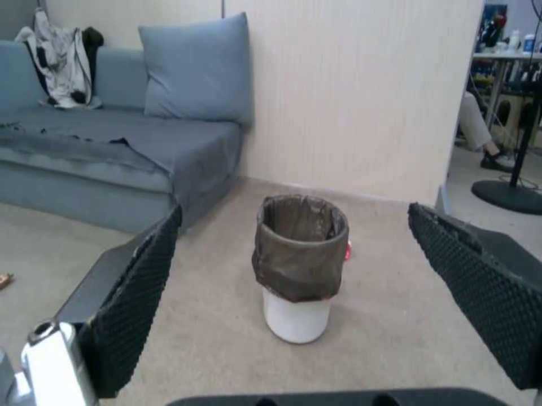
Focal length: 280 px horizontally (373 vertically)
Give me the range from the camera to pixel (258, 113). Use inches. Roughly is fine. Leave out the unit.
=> 67
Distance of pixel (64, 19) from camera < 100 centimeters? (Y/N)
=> N
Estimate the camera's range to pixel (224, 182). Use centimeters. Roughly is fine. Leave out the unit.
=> 152
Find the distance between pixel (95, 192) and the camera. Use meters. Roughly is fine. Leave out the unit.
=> 1.14
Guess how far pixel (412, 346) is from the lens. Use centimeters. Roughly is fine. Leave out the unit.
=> 80
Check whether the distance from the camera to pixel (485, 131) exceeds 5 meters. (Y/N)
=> N
